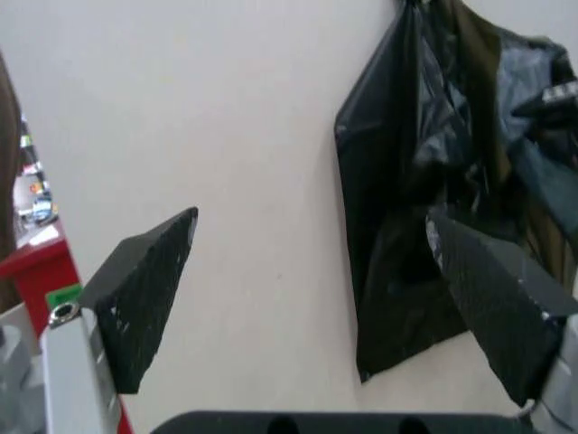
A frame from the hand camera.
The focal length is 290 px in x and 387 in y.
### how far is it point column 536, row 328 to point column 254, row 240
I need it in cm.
Somewhere around 38.6 centimeters.

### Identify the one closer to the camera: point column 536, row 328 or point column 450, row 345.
Going with point column 536, row 328.

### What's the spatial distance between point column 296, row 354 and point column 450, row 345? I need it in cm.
About 32.7 centimeters, straight-line.

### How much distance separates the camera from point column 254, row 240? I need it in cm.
Somewhere near 44.5 centimeters.

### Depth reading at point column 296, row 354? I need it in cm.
It's 50.6 centimeters away.

